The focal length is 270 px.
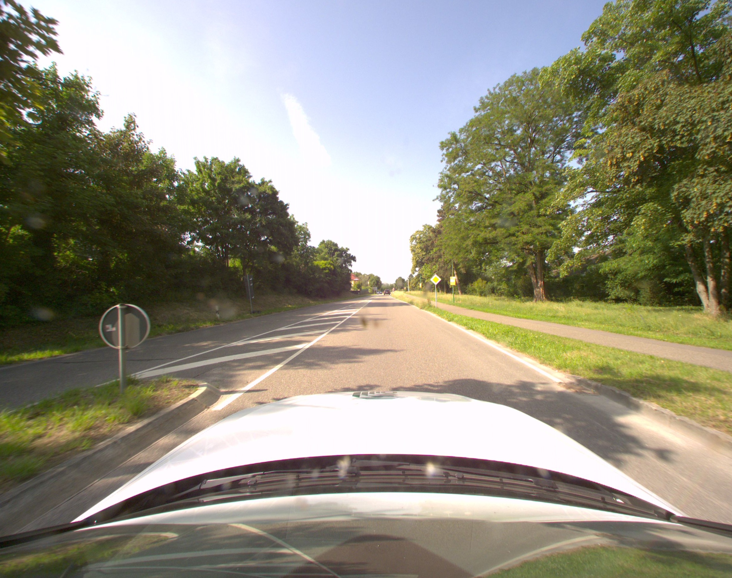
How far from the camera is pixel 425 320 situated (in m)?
13.9

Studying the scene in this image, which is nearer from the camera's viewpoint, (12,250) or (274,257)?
(12,250)

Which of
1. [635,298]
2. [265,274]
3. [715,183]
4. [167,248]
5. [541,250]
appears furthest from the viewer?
[265,274]

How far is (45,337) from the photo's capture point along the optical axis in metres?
10.1

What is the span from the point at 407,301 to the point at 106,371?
29.8 m

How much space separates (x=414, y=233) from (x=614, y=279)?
180 ft

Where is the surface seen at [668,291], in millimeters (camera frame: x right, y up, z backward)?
(21567, -269, -19846)

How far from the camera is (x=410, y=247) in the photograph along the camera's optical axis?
7210cm

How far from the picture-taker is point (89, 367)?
6297mm

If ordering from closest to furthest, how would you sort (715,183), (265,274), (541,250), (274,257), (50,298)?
(715,183) < (50,298) < (541,250) < (274,257) < (265,274)

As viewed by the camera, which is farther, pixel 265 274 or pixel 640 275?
pixel 265 274

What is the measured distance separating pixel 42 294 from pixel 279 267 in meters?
22.9

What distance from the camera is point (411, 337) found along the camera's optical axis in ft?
29.0

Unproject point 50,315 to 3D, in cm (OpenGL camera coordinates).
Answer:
(-1291, -113, -1101)

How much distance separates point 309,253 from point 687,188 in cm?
3813

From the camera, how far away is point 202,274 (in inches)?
874

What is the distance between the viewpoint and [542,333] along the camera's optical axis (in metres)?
8.96

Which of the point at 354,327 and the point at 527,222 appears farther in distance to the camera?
the point at 527,222

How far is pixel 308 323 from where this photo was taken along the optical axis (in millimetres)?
13441

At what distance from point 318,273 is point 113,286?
28.6 metres

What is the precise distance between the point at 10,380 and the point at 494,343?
10940mm

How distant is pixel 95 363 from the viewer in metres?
6.54

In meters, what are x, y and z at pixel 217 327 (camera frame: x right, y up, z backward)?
(-7.63, -1.98, -13.60)
